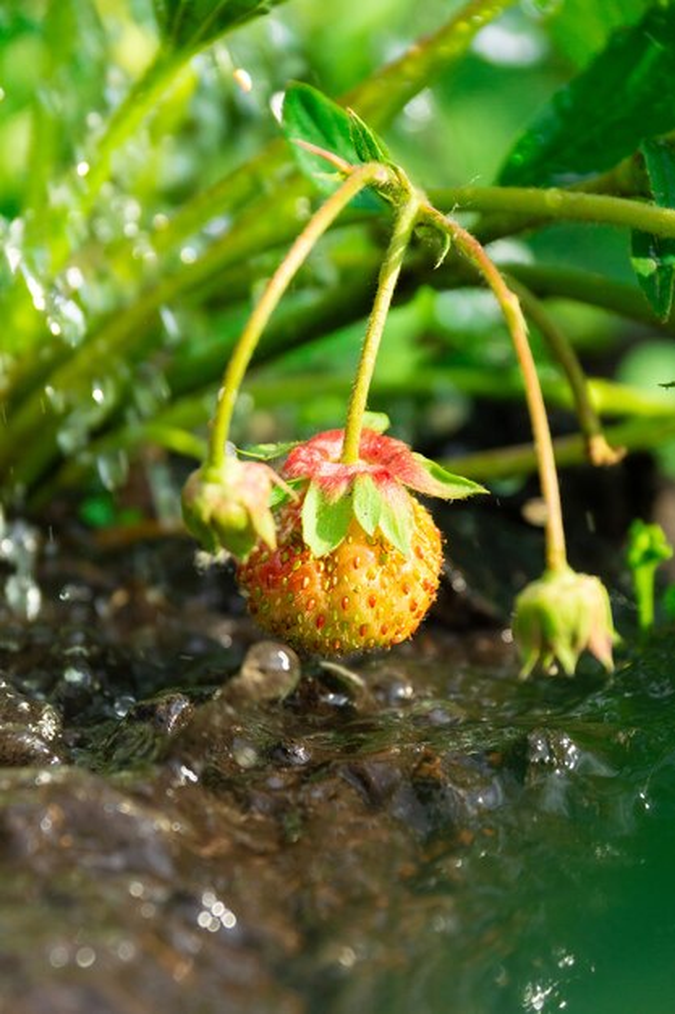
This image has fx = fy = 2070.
Estimate depth: the curved green stem at (530, 379). Use centimeters. 23.5
what is distance of the strawberry calyx at (366, 488) to the camera
Use centimeters. 24.1
From the camera, how far is the green flower bud at (564, 622)? Use centimeters. 22.5
How far is the green leaf at (322, 135) located from the strawberry fruit at (352, 546)? Use centimeters. 5.3
